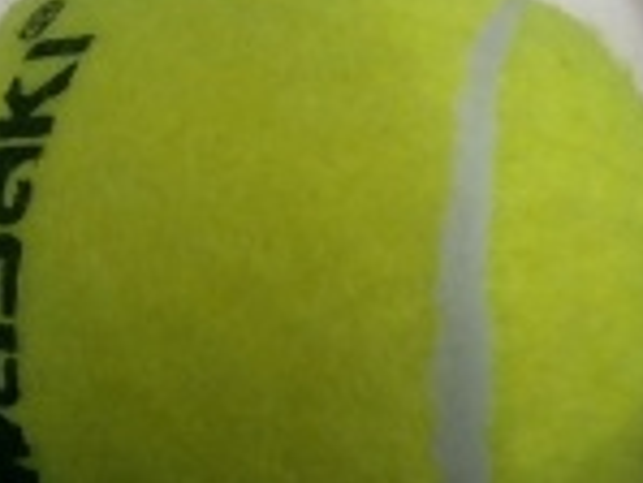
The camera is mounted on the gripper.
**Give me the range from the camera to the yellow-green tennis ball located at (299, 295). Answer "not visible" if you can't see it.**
6.1 centimetres.

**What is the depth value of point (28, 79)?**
6.7 centimetres.

